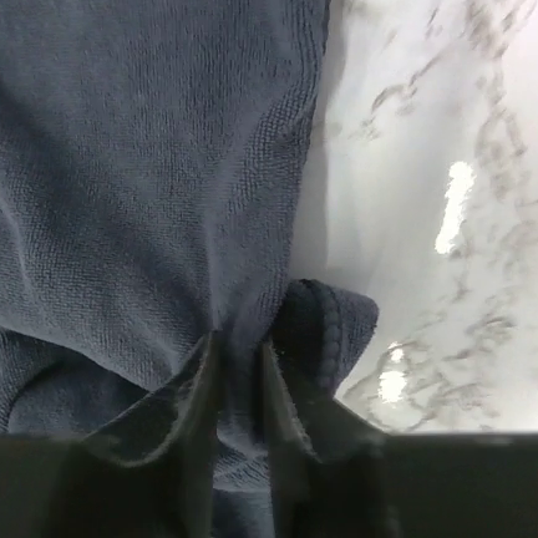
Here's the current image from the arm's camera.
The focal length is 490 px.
- end effector to the navy towel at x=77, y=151 axial: 6.5 cm.
- the navy towel L/R of the jaws: Left.
